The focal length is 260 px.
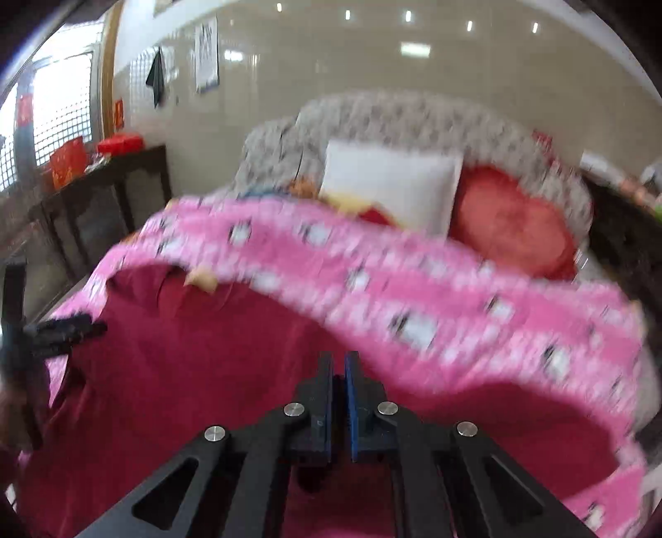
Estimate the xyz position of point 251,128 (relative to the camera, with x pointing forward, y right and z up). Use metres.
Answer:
(1.033, -0.403, 0.821)

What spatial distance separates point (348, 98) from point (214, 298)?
0.824m

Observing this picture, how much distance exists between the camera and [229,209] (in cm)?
42.2

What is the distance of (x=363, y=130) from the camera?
27.45 inches

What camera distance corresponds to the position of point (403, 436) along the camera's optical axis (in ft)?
0.201

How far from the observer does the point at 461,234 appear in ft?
2.089

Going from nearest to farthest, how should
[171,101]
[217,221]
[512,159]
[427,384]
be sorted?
[427,384] < [217,221] < [512,159] < [171,101]

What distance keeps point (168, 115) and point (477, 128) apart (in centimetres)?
174.8

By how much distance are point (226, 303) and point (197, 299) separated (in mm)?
38

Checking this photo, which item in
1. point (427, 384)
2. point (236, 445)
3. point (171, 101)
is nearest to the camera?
point (236, 445)

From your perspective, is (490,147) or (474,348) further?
(490,147)

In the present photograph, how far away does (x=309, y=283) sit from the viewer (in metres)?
0.332

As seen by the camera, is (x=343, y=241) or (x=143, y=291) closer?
(x=143, y=291)

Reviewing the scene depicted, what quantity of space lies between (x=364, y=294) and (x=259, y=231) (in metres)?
0.191

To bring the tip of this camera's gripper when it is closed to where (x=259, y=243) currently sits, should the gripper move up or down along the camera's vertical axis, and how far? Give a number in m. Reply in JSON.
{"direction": "up", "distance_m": 0.111}

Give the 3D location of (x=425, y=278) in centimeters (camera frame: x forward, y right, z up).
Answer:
(33.4, 12.7, 2.0)

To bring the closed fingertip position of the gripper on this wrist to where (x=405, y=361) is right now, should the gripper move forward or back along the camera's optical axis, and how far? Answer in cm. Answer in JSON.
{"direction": "forward", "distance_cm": 10.6}

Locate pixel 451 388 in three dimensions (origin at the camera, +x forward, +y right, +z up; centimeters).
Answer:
(20.9, 11.0, -8.8)

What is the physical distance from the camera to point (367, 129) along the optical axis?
692 mm

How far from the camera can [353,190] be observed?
67.0cm

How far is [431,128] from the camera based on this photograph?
62.9cm

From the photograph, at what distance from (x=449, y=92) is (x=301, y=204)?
742 millimetres

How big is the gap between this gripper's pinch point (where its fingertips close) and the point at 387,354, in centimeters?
12.5

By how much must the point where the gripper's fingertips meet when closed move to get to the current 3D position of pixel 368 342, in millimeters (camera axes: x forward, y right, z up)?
(123, 34, -12)

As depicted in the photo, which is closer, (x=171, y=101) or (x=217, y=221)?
(x=217, y=221)

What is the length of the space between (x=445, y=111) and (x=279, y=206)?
2.040 feet

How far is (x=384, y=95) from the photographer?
2.144 feet
